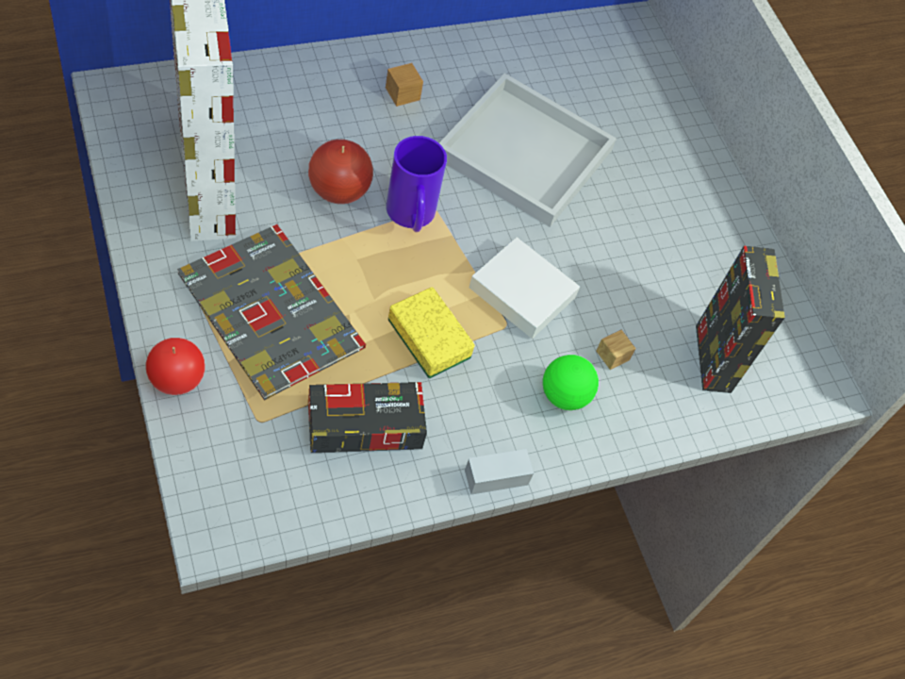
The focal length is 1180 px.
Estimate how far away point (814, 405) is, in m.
1.479
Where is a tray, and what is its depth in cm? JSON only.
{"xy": [526, 149], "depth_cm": 162.8}
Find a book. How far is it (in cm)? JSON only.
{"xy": [271, 310], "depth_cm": 142.2}
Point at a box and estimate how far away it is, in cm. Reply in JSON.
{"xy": [366, 417], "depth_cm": 132.7}
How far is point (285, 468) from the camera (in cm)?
133.1
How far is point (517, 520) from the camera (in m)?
2.262
